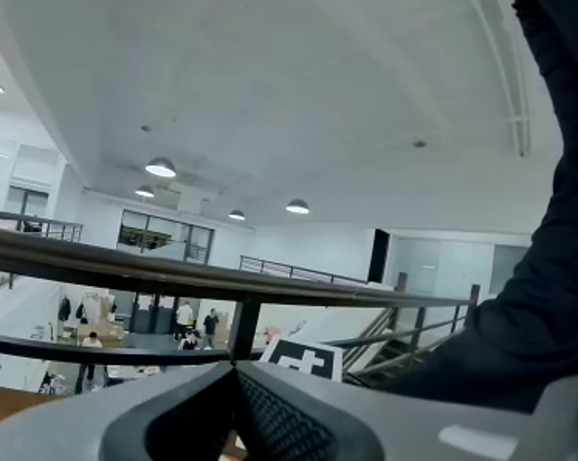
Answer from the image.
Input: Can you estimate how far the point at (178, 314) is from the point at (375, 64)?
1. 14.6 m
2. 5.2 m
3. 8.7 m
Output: 3
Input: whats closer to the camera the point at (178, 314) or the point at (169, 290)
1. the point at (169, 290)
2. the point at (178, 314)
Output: 1
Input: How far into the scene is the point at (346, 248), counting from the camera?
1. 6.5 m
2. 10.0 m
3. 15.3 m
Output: 1
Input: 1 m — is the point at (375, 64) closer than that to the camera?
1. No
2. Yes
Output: 1
